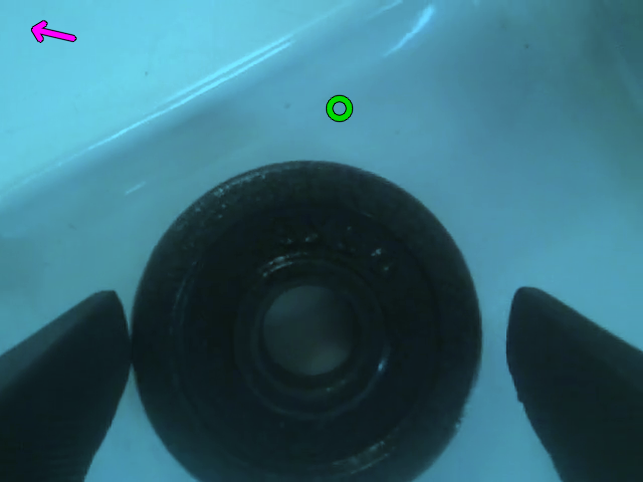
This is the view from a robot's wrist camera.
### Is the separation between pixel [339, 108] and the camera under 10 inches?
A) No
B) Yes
B

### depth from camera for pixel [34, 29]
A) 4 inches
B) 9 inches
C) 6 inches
C

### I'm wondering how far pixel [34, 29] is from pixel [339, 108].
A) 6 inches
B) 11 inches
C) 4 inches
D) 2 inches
C

